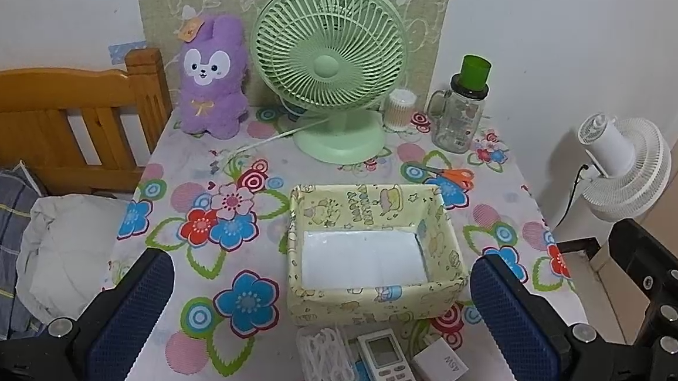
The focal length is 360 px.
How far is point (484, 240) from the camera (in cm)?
51.6
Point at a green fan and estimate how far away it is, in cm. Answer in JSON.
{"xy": [331, 67], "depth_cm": 46.5}
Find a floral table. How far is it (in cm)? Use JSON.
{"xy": [210, 353], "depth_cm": 36.8}
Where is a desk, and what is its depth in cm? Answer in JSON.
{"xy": [176, 349], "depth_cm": 36.6}
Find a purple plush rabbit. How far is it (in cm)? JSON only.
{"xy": [210, 78], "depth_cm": 61.2}
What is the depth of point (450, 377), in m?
0.332
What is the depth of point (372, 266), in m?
0.471
